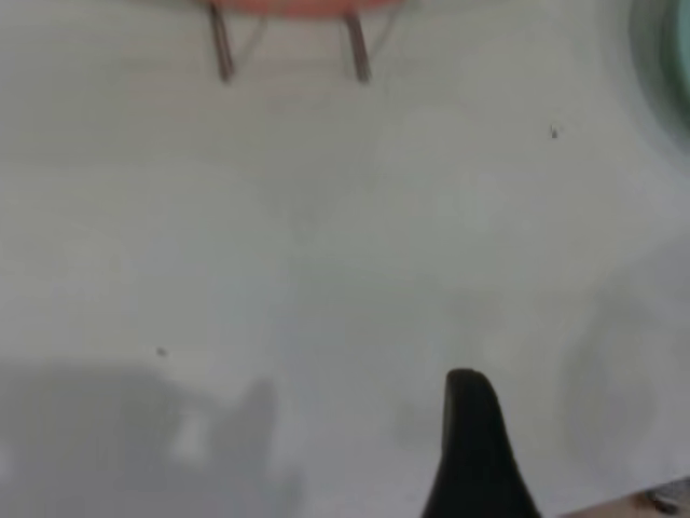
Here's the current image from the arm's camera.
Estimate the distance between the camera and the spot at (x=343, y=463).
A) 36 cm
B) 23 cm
A
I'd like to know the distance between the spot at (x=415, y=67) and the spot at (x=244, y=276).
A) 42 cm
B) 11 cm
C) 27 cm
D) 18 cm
D
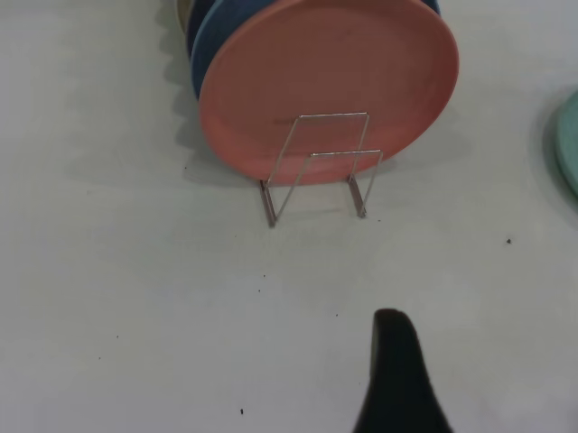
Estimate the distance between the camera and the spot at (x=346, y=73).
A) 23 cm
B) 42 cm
B
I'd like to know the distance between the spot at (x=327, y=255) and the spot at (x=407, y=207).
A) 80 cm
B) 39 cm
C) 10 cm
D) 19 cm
C
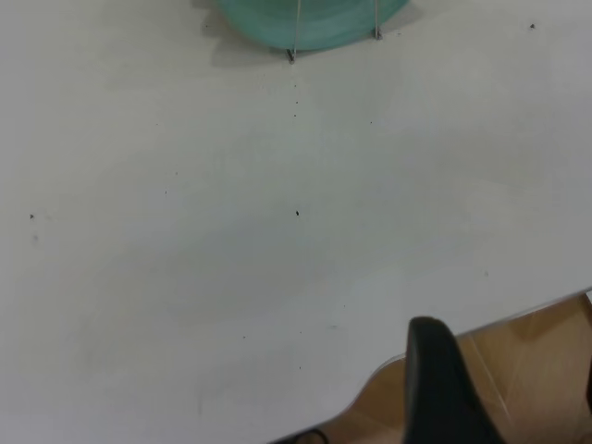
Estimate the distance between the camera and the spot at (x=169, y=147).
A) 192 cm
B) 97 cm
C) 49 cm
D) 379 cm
C
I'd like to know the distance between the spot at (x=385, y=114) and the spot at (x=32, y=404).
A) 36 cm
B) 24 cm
A
